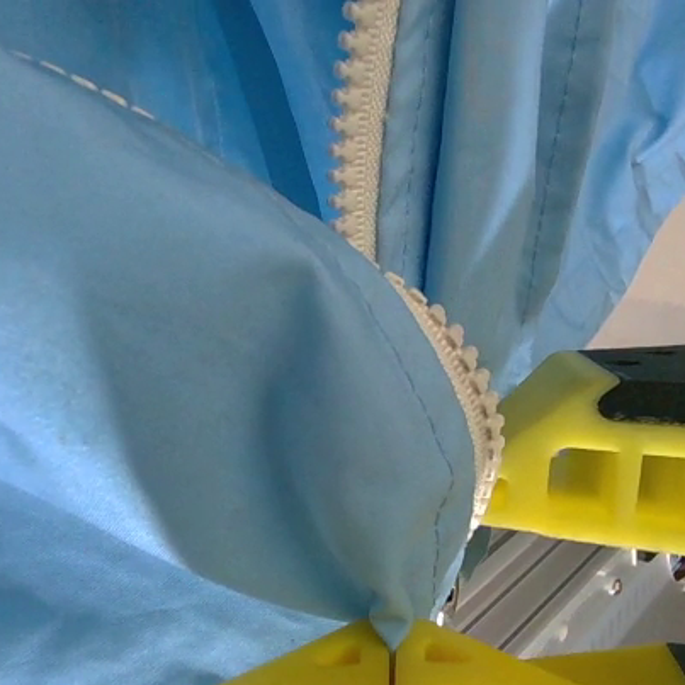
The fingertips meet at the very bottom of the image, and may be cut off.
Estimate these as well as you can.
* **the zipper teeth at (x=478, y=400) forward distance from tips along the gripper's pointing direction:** 0.02 m
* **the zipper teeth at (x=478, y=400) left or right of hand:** right
